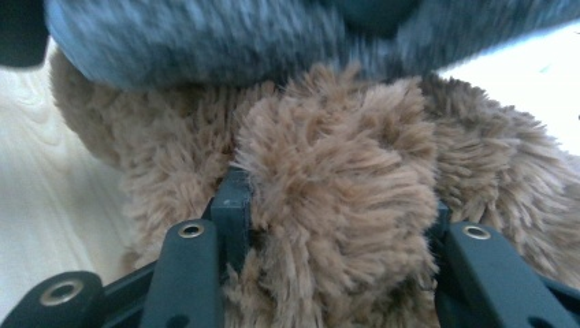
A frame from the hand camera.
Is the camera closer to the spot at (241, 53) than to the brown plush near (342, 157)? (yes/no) no
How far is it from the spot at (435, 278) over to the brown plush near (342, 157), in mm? approx. 35mm
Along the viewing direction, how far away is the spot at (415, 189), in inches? approx. 2.7in
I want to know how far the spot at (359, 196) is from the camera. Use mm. approx. 71mm
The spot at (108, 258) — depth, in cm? approx. 16.5cm
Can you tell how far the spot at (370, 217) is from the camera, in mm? approx. 68mm
